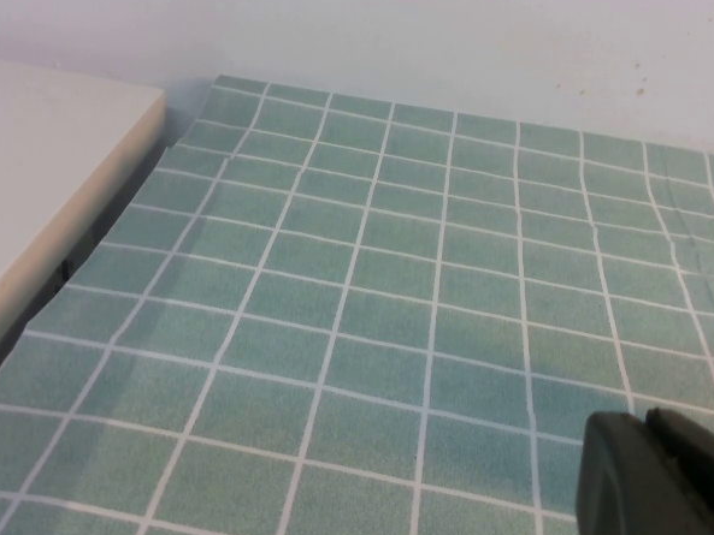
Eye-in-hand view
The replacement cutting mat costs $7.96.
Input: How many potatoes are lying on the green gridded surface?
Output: There are no potatoes on the green gridded surface.
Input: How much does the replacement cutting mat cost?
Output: The replacement cutting mat costs $7.96.
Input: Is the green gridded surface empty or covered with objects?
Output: Empty
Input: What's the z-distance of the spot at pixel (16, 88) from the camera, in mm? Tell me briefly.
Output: Depth: 530 mm.
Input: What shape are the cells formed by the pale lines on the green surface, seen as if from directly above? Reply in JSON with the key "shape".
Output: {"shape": "square"}
